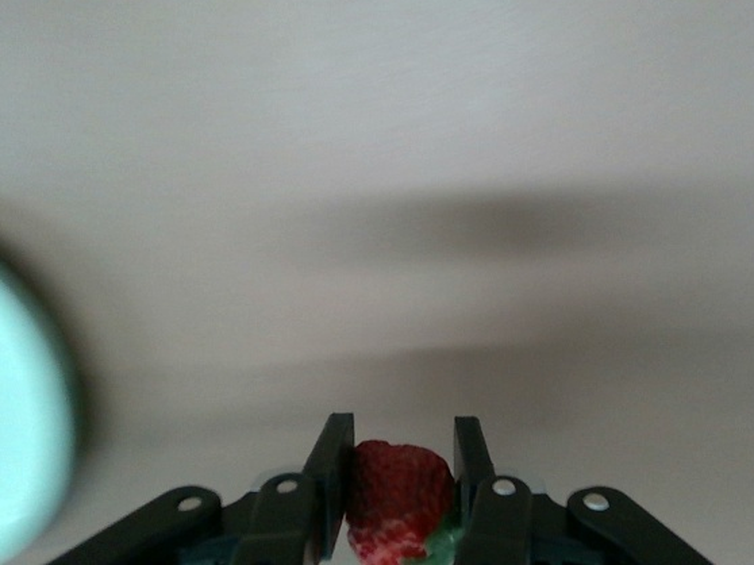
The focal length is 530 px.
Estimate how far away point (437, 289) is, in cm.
23.8
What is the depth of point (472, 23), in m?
0.211
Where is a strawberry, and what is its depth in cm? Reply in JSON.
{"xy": [400, 484], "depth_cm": 13.5}
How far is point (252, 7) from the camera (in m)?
0.216
